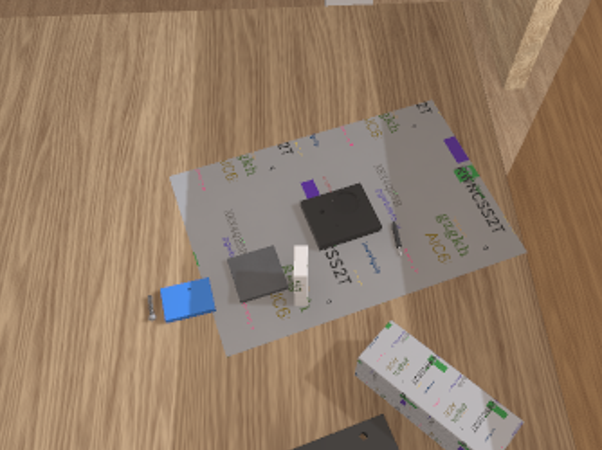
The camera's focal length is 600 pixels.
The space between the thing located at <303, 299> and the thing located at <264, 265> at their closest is 0.9 cm.
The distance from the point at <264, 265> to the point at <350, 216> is 14.3 cm.
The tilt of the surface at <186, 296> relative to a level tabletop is 0°.
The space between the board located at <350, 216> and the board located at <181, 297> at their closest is 15.9 cm.
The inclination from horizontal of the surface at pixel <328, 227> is 0°.
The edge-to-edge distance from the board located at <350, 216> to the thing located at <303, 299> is 4.5 cm.
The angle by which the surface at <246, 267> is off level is 0°.
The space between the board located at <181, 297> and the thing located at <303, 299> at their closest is 10.6 cm.
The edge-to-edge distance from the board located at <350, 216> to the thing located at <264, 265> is 5.9 cm.
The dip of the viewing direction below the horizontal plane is 58°.
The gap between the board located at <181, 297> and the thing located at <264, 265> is 3.1 cm.
